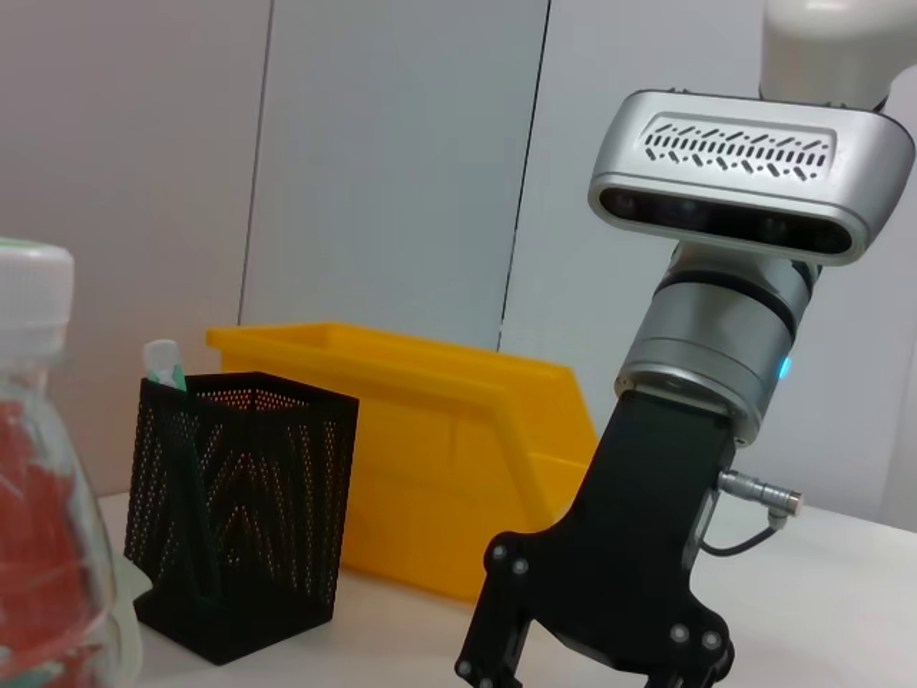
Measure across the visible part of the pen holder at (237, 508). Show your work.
Actual span ≈ 9.7 cm
Opposite edges: (129, 507), (343, 529)
Apparent span = √((343 − 129)² + (529 − 507)²) = 215 px
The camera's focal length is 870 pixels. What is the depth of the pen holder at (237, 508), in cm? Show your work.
Distance from the camera = focal length × actual span ÷ apparent span = 870 × 9.7 ÷ 215 = 39.3 cm
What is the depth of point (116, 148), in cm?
52.1
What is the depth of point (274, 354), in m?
0.49
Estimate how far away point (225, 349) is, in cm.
50.0
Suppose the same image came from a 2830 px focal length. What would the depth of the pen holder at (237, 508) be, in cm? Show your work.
Distance from the camera = focal length × actual span ÷ apparent span = 2830 × 9.7 ÷ 215 = 127.7 cm
